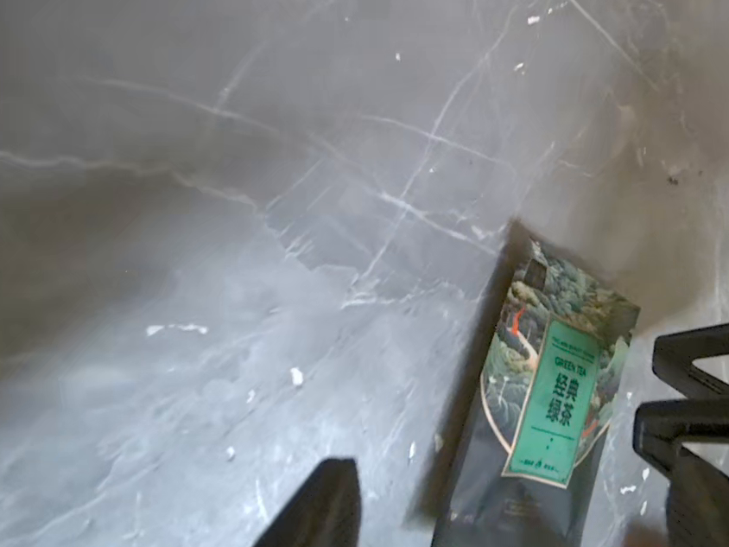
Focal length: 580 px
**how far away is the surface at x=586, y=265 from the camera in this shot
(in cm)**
21.3 centimeters

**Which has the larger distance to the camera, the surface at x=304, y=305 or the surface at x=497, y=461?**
the surface at x=497, y=461

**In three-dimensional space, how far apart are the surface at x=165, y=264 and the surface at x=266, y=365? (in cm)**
3.3 centimeters

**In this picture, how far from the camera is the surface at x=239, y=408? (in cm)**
15.5 centimeters

